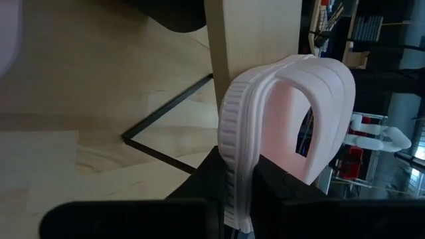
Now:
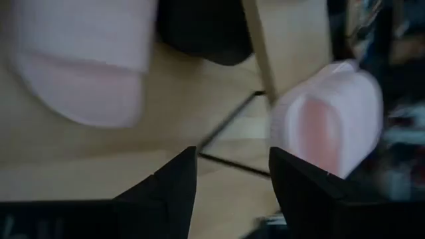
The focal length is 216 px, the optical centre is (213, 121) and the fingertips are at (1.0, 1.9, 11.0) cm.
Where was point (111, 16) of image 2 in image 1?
out of view
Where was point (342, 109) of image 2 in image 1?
[321, 96]
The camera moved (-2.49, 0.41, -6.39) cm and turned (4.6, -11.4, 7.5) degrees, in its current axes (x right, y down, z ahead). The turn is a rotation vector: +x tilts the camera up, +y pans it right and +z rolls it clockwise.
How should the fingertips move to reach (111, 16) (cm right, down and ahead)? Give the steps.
Same point in image 1: out of view, so can't triangulate
Depth ≈ 17.3 cm
Right of the camera ≈ -8.3 cm
Down from the camera ≈ -8.5 cm
Offset = (right, down, depth) - fingertips = (-8.3, -8.5, 17.3) - (1.0, 1.9, 11.0) = (-9.3, -10.4, 6.3) cm
Between the fingers? no
